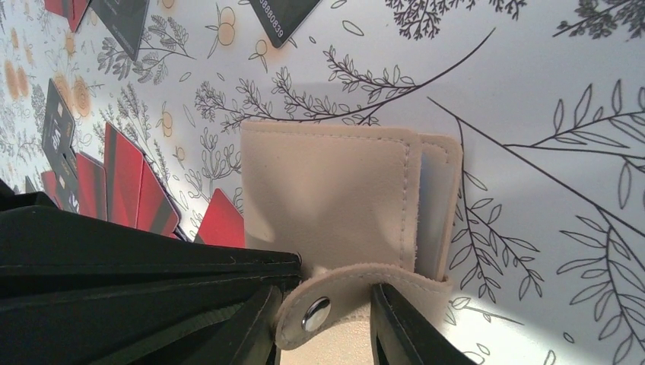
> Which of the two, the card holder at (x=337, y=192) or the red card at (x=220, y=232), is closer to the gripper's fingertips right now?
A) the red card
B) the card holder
B)
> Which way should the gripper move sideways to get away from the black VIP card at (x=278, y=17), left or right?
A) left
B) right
B)
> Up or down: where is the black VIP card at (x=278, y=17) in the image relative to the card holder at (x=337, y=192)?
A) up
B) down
A)
